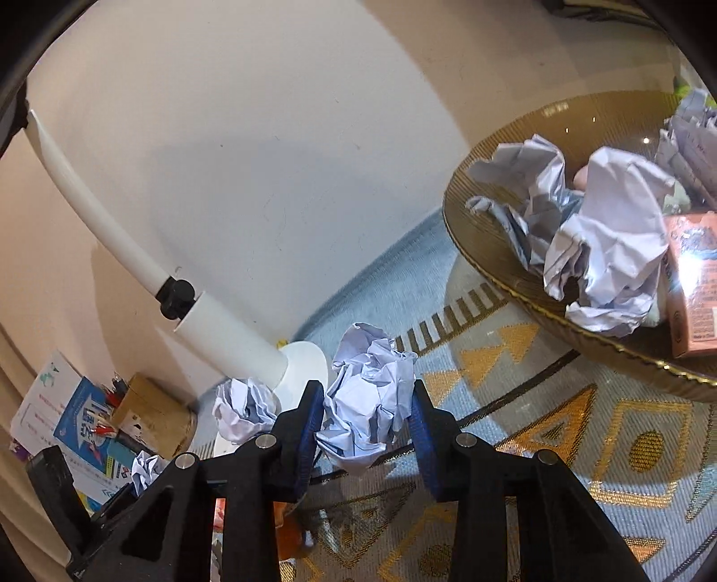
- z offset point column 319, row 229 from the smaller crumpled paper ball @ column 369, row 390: 12.7 cm.
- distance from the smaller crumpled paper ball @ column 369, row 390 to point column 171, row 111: 27.9 cm.
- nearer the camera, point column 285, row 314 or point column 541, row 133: Point column 541, row 133.
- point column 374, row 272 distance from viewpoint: 26.5 cm.
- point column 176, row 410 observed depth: 32.0 cm.
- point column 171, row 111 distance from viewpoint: 15.3 cm.
